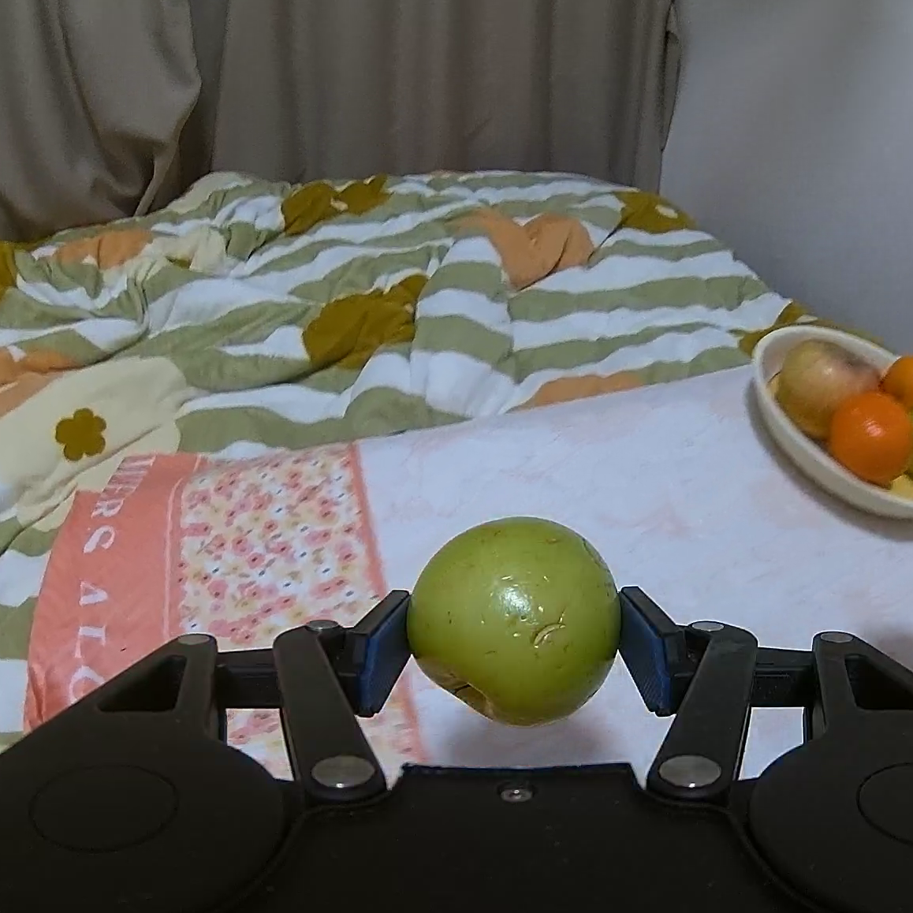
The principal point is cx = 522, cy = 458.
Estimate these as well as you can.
Question: Roughly where is the green apple relative to the camera, in cm? Use x forward, y left, z up for the axes and give x, y, z.
Answer: (12.2, 0.1, -3.2)

